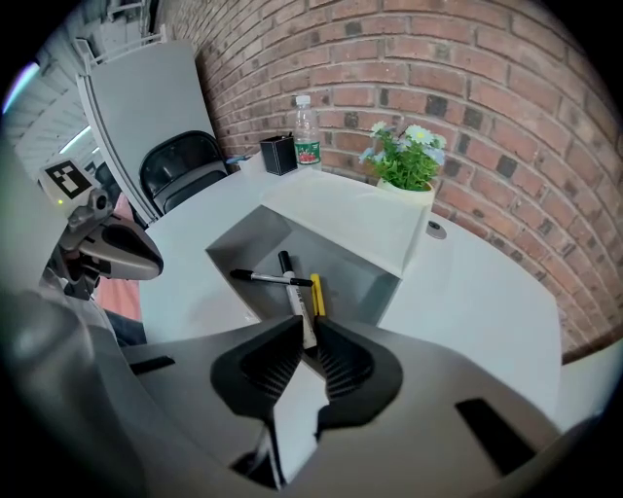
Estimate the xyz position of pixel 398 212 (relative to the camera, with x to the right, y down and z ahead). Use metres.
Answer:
(0.123, -0.046, 0.190)

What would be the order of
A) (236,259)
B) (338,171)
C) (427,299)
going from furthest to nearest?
(338,171) > (236,259) > (427,299)

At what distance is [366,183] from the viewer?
40.0 cm

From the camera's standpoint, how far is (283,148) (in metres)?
0.429

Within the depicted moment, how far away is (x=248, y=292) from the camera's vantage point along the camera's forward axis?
200 mm

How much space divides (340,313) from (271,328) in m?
0.114

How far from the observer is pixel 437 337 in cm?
14.0

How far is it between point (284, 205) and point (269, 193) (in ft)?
0.155

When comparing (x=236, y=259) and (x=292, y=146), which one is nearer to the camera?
(x=236, y=259)

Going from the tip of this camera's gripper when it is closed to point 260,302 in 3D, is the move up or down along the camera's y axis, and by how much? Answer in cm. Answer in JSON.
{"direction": "down", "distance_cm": 2.6}

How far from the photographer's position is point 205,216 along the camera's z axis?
1.187 feet

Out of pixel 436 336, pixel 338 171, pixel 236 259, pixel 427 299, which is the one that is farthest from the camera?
pixel 338 171

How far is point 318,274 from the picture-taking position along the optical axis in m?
0.211

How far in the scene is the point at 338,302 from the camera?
0.183 metres

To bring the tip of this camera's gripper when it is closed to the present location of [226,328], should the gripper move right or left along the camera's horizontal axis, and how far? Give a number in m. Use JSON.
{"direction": "left", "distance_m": 0.113}

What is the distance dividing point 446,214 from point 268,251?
43.0 cm

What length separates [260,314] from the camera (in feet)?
0.511

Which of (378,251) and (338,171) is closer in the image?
(378,251)

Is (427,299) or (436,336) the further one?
(427,299)

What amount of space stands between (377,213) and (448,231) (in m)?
0.220

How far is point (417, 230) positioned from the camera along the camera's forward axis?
0.161m

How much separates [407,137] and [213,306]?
0.428 meters

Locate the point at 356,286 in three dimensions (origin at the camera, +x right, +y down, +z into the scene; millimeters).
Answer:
(61, 57, 193)

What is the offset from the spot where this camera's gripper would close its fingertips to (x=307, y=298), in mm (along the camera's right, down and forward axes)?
(0, 19, 84)

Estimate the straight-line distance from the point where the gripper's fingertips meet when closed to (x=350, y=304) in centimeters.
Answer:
9.5

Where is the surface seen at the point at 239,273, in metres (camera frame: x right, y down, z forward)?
(-0.110, 0.045, 0.210)

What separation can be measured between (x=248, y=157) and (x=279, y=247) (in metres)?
0.464
